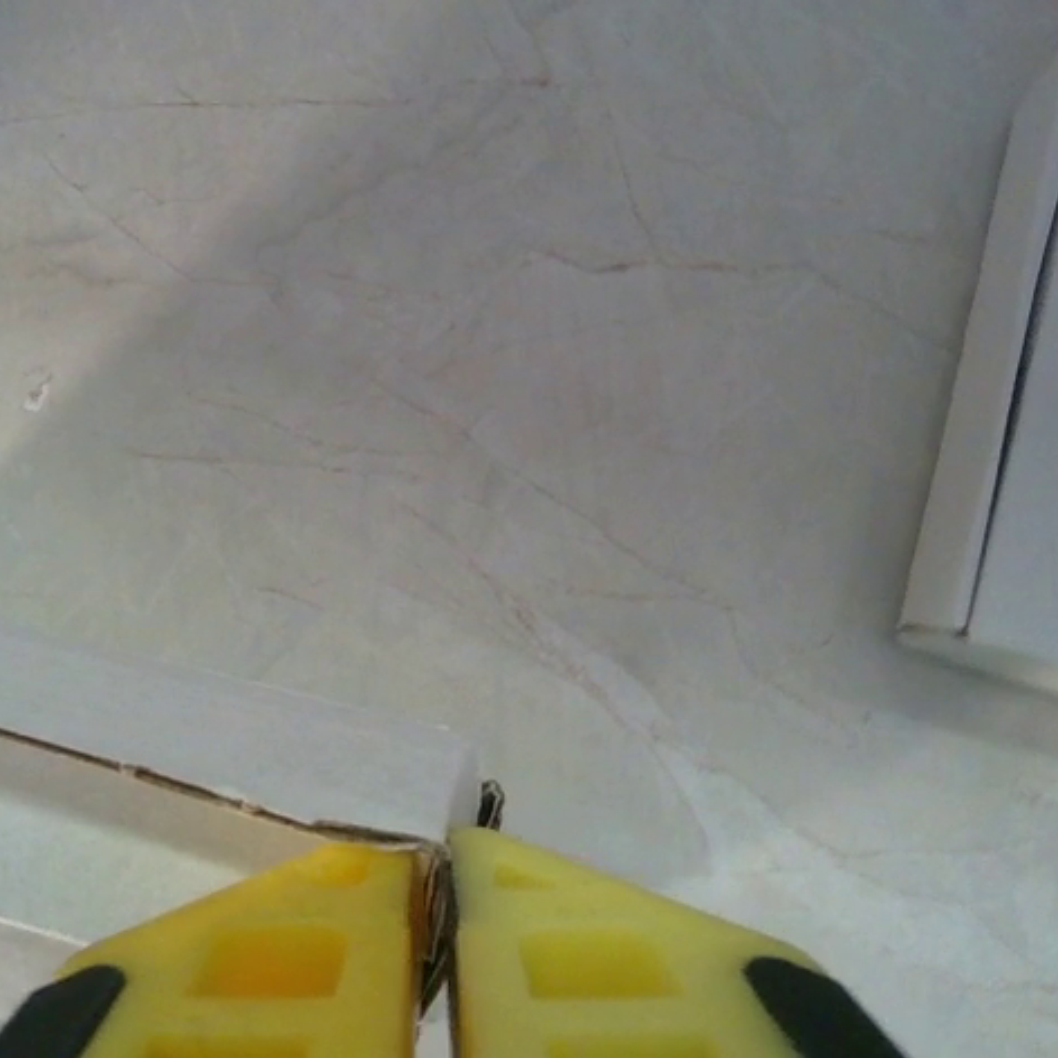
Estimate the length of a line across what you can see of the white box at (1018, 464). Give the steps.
Real size: about 13.4 cm
Opposite edges: (1018, 106), (1018, 684)
Apparent size = 684 - 106 = 578 px
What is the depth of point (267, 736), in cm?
9.4
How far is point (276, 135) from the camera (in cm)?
23.9
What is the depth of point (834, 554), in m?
0.209
